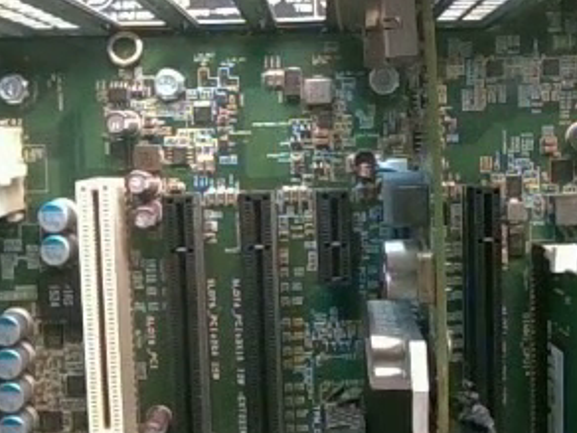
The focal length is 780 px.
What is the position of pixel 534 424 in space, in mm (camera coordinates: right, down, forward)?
(70, 59, 217)

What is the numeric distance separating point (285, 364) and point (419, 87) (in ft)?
0.281

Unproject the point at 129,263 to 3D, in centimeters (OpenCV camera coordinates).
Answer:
(-4.3, 1.3, 21.8)

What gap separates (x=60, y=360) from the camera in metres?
0.223

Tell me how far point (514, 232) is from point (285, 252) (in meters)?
0.064

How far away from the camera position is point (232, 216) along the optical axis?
21.8 cm

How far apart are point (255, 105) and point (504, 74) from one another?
0.069m

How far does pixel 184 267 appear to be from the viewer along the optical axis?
0.217 meters

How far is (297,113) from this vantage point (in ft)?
0.703

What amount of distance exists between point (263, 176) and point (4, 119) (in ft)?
0.234

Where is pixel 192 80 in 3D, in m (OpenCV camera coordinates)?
(-0.026, -0.037, 0.215)

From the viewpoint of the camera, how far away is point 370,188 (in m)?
0.215

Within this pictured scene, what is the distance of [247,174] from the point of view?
0.216 meters

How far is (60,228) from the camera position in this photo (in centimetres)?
21.4

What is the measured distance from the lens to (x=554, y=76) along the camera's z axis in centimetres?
20.9

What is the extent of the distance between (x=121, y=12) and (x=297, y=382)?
0.110 metres

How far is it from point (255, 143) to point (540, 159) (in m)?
0.079

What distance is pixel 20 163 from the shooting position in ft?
0.698
